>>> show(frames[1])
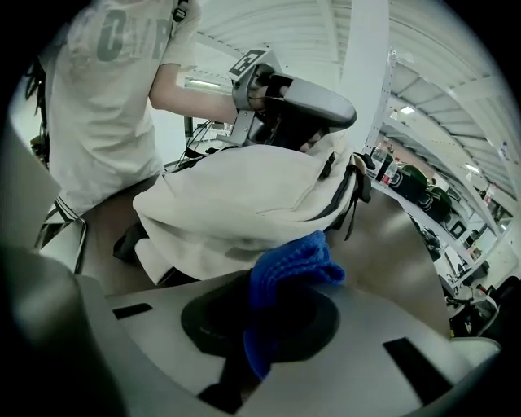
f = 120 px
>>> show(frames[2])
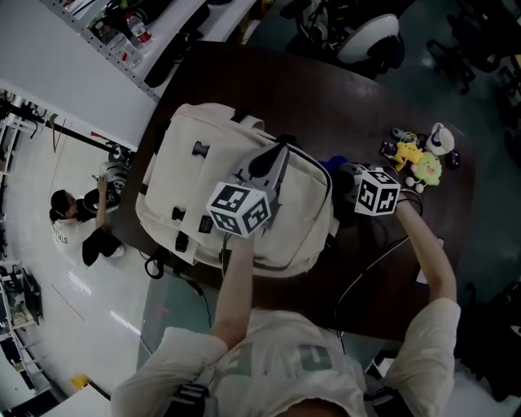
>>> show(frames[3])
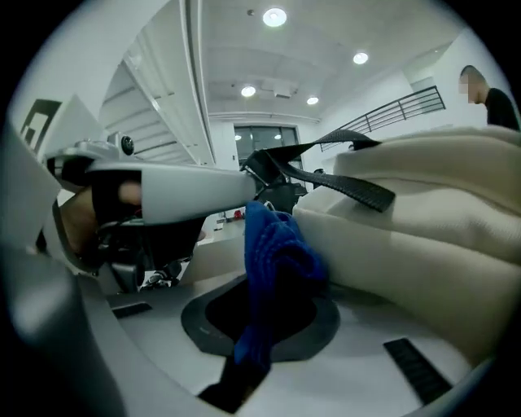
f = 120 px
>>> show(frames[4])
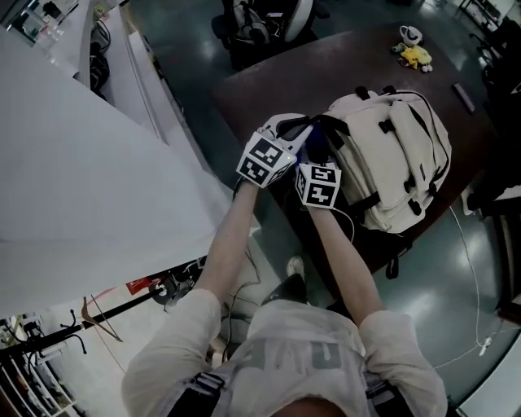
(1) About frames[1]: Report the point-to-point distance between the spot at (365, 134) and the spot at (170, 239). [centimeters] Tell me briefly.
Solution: Roughly 85.7 centimetres.
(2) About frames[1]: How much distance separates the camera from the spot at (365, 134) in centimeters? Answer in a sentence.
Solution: That's 47.8 centimetres.
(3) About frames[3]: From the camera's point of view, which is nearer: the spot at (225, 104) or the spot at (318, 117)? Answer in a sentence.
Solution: The spot at (225, 104) is closer.
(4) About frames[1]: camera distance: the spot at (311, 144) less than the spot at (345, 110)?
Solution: no
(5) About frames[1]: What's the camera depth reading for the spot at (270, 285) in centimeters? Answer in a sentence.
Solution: I'd estimate 8.4 centimetres.
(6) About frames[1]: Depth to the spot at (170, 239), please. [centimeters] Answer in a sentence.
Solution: The camera is 12.7 centimetres from the spot at (170, 239).
